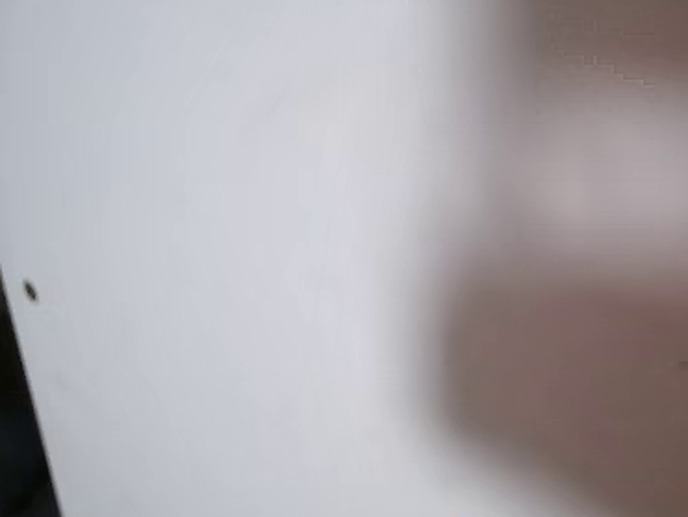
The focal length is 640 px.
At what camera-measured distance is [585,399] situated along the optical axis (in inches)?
4.45

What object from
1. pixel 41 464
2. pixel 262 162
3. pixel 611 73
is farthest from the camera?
pixel 41 464

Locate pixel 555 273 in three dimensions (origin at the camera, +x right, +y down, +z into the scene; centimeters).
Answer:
(3.6, 0.3, 10.7)

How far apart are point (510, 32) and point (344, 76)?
34 millimetres

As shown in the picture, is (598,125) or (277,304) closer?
(598,125)

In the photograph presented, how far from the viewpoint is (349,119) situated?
0.399 feet

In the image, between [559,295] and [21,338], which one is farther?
[21,338]

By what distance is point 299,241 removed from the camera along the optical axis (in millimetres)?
143

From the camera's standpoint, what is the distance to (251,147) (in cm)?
14.1

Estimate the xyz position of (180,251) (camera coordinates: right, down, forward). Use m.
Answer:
(-0.042, -0.002, 0.171)

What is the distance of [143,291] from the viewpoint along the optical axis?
19.0cm

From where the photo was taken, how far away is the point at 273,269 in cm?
15.2

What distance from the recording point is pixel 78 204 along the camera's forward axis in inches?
7.63

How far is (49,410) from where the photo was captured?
26.6cm

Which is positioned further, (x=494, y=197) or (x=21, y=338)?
(x=21, y=338)

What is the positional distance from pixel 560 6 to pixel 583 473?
8.4 cm

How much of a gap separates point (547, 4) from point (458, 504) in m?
0.106

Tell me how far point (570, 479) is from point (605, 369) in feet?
0.088

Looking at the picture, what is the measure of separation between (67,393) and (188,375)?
0.262 feet

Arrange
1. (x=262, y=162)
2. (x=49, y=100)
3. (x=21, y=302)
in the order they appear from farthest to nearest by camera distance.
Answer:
(x=21, y=302) > (x=49, y=100) > (x=262, y=162)

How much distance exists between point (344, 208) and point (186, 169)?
4.7cm

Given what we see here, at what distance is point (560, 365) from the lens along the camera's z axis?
114 millimetres

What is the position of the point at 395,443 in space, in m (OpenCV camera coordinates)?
(0.012, 0.042, 0.149)
